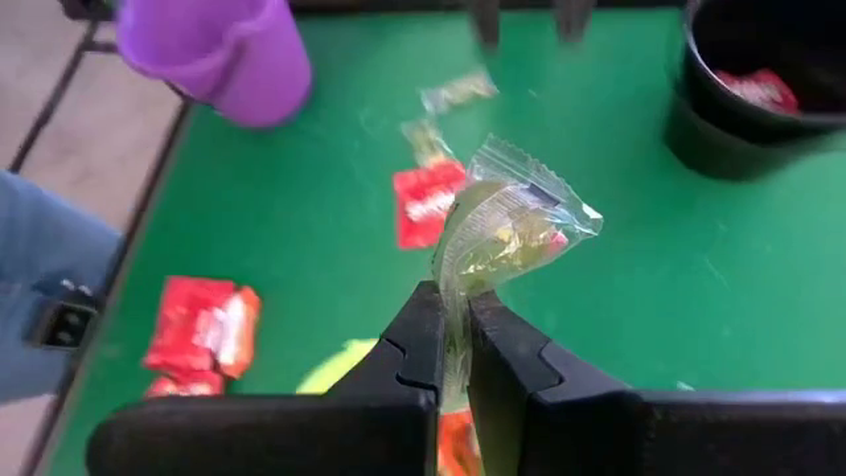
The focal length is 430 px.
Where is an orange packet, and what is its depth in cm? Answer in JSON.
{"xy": [235, 351], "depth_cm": 39.0}
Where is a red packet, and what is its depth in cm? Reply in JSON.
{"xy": [762, 87], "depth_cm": 37.0}
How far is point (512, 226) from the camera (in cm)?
9.4
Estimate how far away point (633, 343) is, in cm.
33.9
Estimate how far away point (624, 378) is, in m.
0.33
